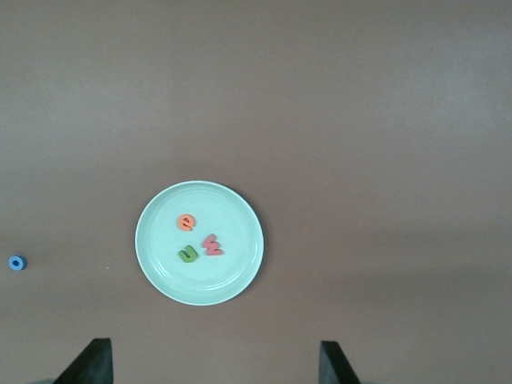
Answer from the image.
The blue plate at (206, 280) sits 577 mm from the camera.
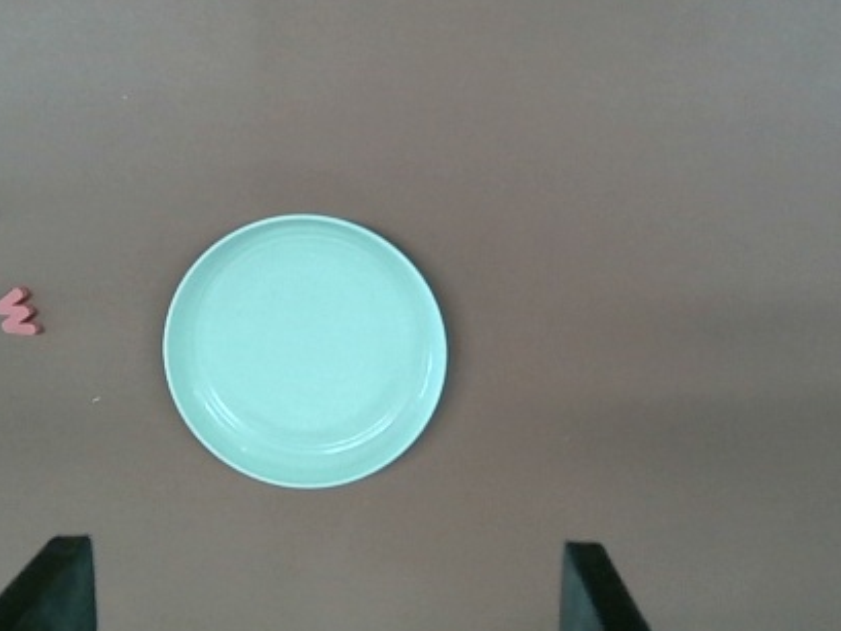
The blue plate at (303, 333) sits 576 mm from the camera.
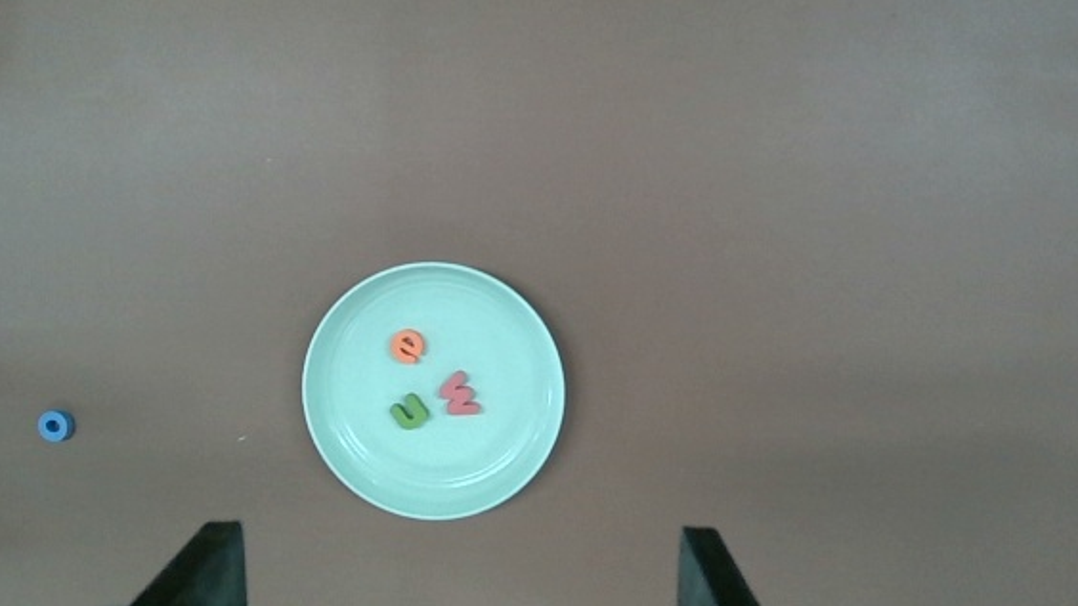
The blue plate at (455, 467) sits 584 mm from the camera.
